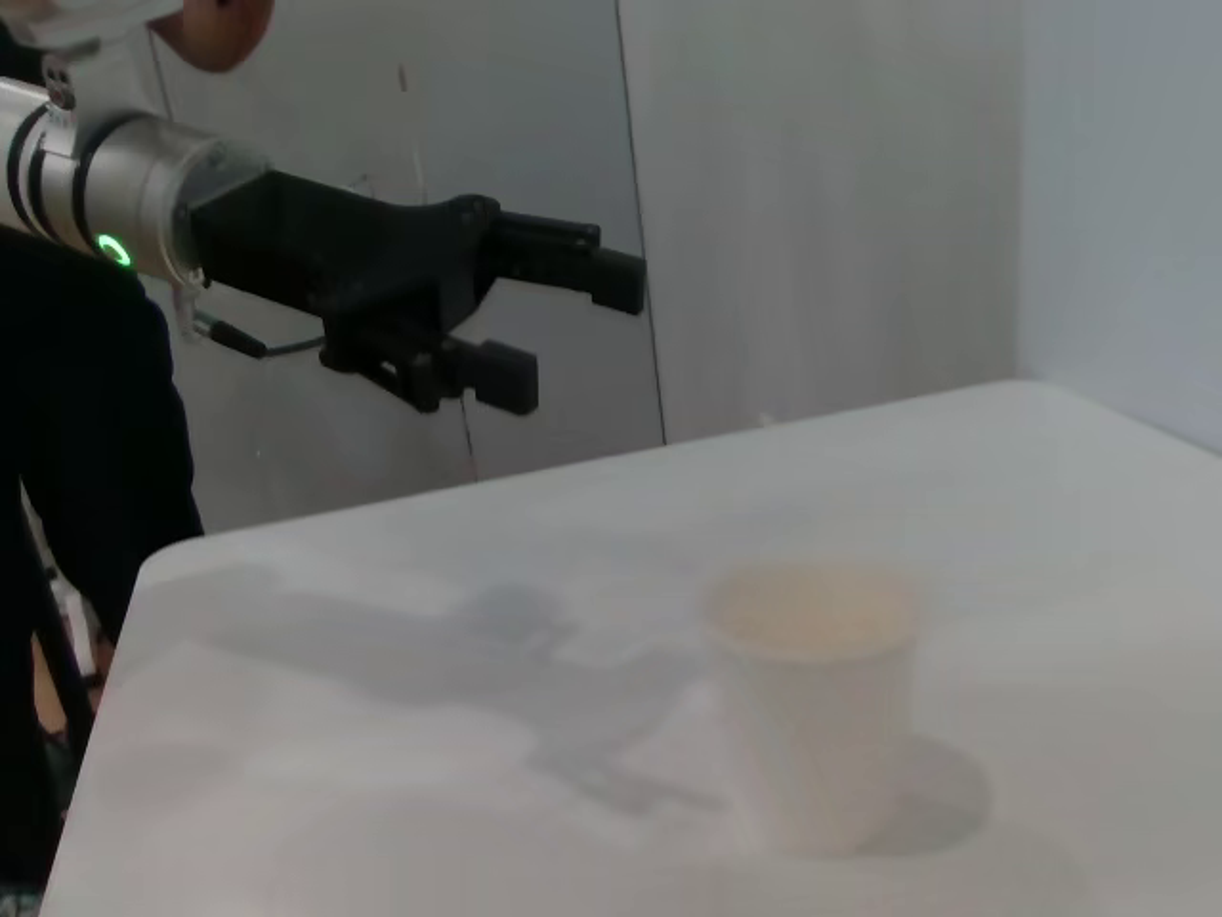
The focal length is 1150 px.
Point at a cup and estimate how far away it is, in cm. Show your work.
Pixel: (846, 726)
Opposite edges: (810, 566), (810, 854)
Size in the image = 854 - 566 = 288 px
Actual size: about 9.7 cm
Depth = focal length * actual size / size in the image = 1150 * 9.7 / 288 = 38.7 cm
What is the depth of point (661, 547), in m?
0.616
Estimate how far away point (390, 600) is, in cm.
58.7
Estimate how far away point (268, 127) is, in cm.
177.5
